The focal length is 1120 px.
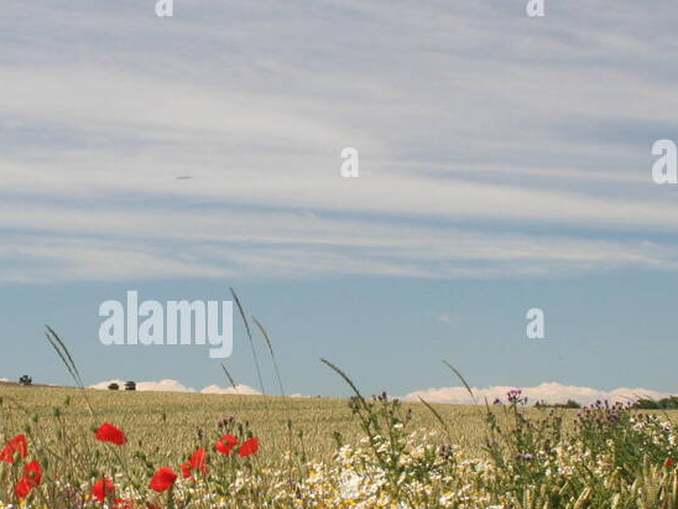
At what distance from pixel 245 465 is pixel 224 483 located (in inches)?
38.0

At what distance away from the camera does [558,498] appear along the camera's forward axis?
254 inches

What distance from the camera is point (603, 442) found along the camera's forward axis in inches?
355

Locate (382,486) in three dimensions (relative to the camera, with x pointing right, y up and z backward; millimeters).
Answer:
(197, -1034, -5001)

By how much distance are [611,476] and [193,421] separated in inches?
545

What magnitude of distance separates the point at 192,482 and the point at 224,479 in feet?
1.72

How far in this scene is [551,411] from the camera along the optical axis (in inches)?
402

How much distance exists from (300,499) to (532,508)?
1.78 m

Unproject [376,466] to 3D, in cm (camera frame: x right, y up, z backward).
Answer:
(20, -110, -582)

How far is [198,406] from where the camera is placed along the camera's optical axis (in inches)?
1074

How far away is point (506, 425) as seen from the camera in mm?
13385

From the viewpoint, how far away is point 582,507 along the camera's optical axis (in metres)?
6.39

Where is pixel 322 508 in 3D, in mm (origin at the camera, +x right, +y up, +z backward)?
(-61, -984, -4306)

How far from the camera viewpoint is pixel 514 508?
583 cm

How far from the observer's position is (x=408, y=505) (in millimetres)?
4519

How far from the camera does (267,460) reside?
27.7ft
